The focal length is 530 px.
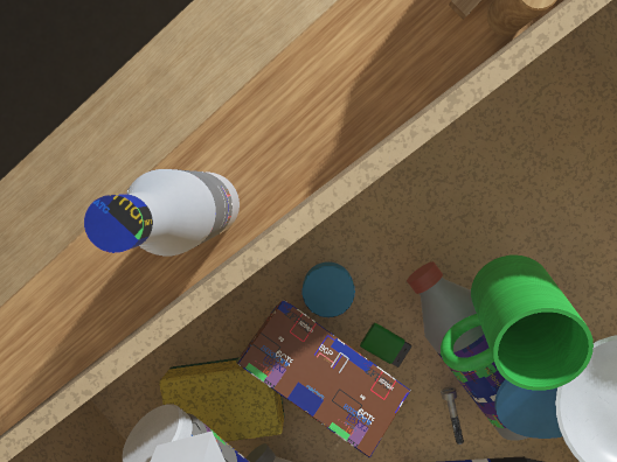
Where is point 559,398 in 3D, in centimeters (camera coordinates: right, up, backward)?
(18.7, -12.5, -38.6)

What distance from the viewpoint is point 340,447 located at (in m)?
0.523

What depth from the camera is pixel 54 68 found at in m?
0.975

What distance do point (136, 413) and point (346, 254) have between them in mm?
260

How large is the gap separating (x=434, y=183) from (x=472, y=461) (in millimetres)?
276

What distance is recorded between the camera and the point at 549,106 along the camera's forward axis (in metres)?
0.487

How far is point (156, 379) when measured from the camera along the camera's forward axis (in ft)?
1.706

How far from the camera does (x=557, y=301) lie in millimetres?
351

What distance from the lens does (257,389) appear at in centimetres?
48.2

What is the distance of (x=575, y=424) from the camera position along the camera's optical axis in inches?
15.35

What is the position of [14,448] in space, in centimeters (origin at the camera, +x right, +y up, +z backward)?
(-16.5, -12.3, -30.0)

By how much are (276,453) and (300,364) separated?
0.538 feet

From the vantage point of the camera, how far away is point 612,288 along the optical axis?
502 mm

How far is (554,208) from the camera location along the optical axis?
496 millimetres

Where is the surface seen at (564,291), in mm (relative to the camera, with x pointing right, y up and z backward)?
(248, -58, -503)
